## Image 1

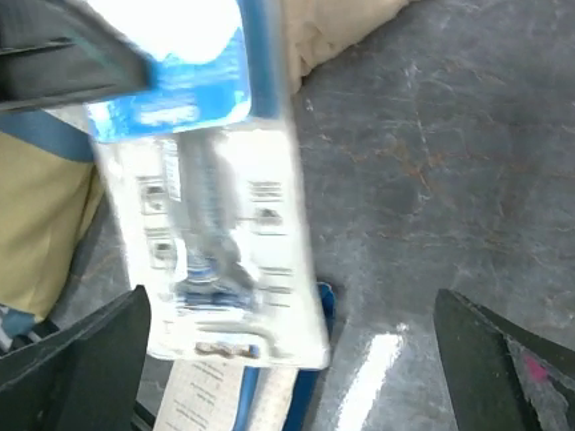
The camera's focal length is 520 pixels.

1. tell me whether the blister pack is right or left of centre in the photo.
left
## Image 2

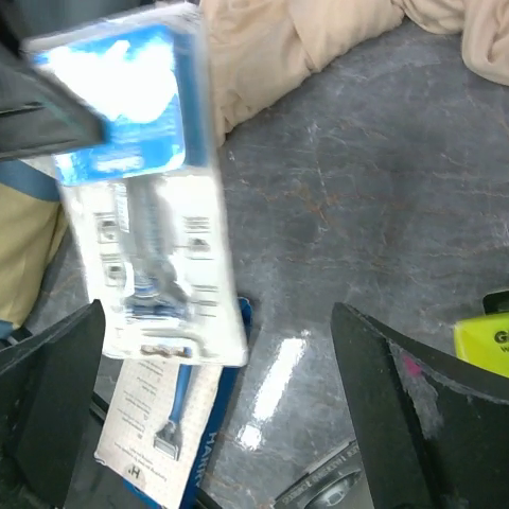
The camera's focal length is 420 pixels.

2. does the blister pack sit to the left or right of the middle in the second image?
left
